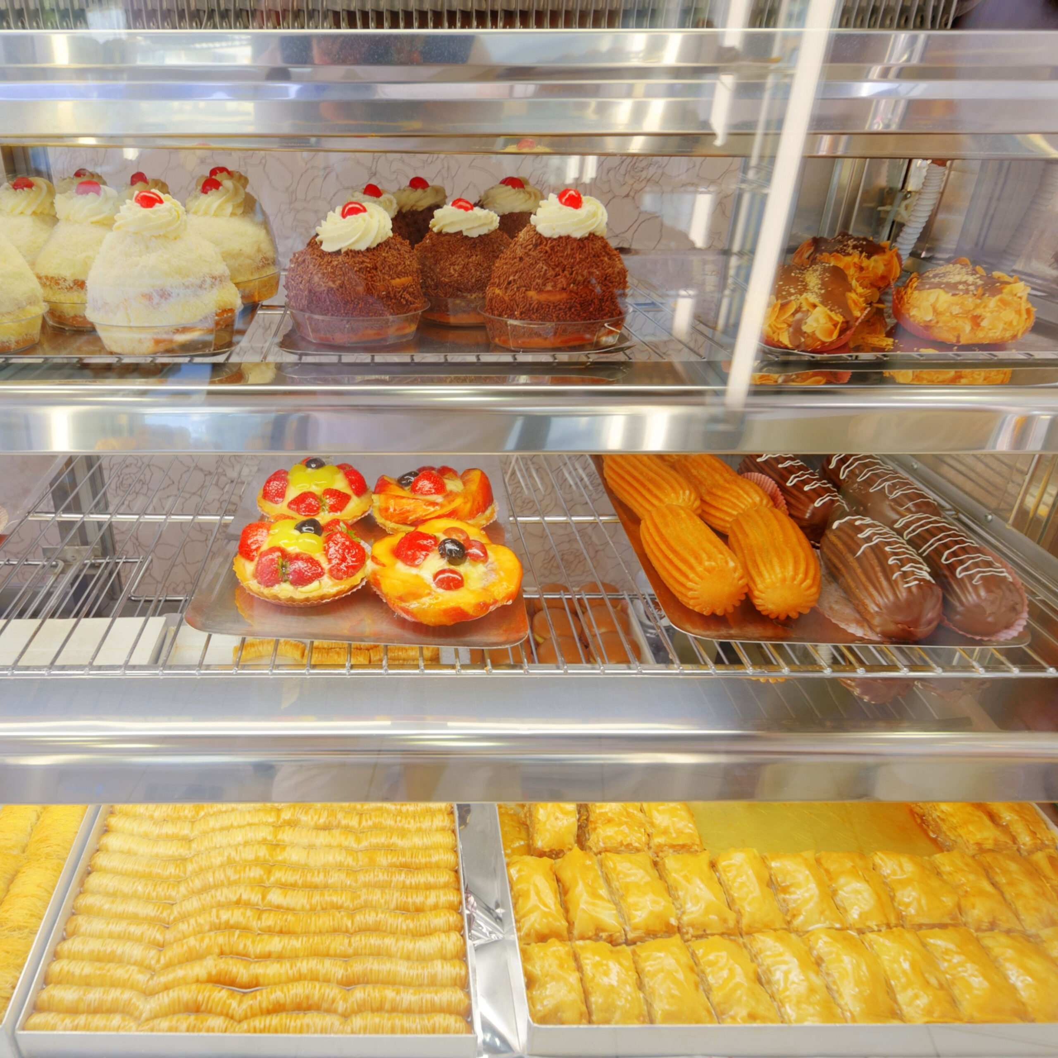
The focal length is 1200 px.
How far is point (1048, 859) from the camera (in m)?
0.899
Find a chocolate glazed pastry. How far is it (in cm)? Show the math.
Position in the image: (968, 578)
Opposite edges: (911, 514), (1017, 633)
Size in pixels = sqrt((1017 - 911)**2 + (633 - 514)**2) = 159 px
True size ~ 10.1 cm
Depth = focal length * true size / size in pixels = 1200 * 10.1 / 159 = 76.2 cm
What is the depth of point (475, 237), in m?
0.787
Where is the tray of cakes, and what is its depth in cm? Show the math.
Position in the image: (811, 551)
Opposite edges: (615, 507), (1028, 599)
Size in pixels = sqrt((1028 - 615)**2 + (599 - 507)**2) = 423 px
True size ~ 27.9 cm
Depth = focal length * true size / size in pixels = 1200 * 27.9 / 423 = 79.1 cm
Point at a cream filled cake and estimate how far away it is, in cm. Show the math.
Position in the image: (158, 280)
Opposite edges: (143, 191), (166, 348)
Size in pixels = sqrt((166 - 143)**2 + (348 - 191)**2) = 159 px
True size ~ 8.8 cm
Depth = focal length * true size / size in pixels = 1200 * 8.8 / 159 = 66.4 cm
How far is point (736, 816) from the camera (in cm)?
93.3
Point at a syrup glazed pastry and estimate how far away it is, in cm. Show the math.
Position in the image: (444, 573)
Opposite edges: (371, 569), (520, 577)
Size in pixels = sqrt((520 - 371)**2 + (577 - 569)**2) = 149 px
True size ~ 9.6 cm
Depth = focal length * true size / size in pixels = 1200 * 9.6 / 149 = 77.3 cm
